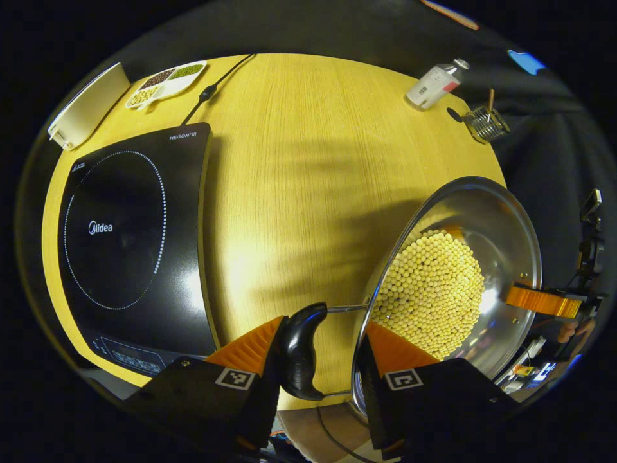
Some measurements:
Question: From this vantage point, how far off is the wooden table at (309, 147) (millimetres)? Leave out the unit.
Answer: 194

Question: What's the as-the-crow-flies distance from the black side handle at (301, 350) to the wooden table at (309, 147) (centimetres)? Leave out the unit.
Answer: 19.9

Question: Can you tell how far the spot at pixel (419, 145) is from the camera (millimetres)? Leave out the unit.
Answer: 218

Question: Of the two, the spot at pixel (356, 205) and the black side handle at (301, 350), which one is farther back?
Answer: spot at pixel (356, 205)

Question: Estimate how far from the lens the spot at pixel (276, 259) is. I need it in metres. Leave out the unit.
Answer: 0.178

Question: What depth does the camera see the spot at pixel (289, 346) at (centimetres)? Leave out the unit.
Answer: 10.2

